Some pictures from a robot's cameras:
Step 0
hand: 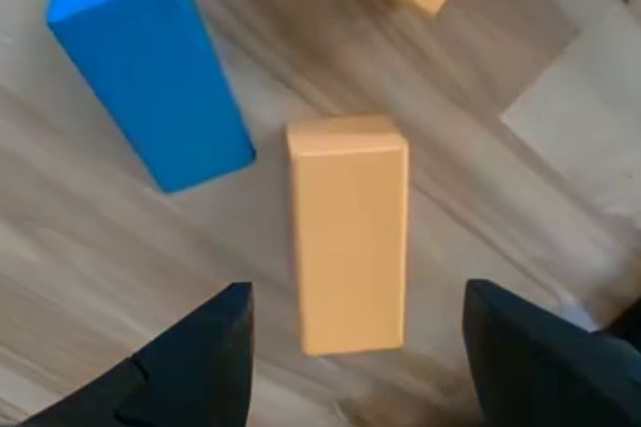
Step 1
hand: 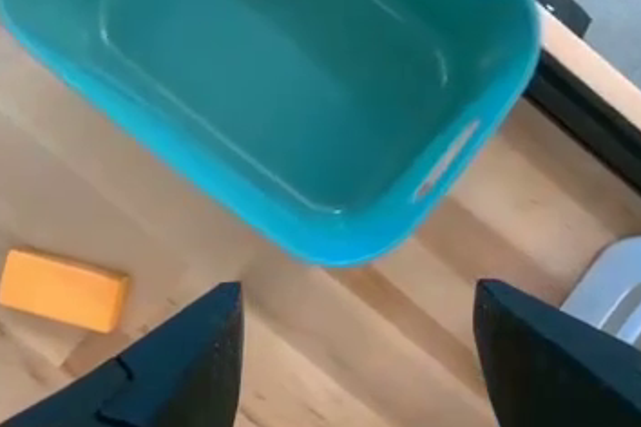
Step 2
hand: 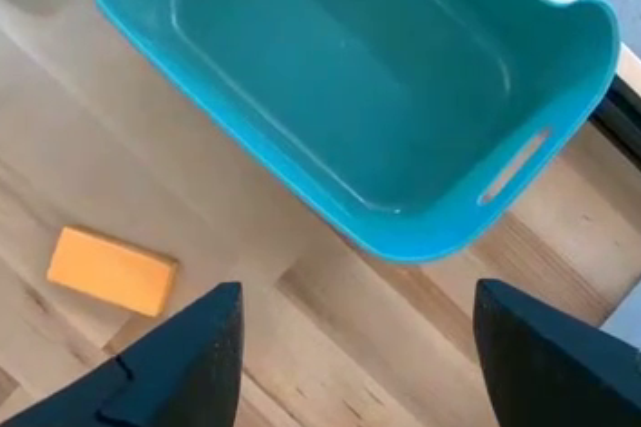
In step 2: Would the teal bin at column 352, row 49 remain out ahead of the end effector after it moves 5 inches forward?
yes
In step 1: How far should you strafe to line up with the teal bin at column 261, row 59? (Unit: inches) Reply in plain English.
Taken left-right from the claw, the teal bin at column 261, row 59 is located 1.4 inches to the left.
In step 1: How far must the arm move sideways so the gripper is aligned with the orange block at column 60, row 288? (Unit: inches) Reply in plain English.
The sideways correction needed to align the end effector with the orange block at column 60, row 288 is 5.5 inches to the left.
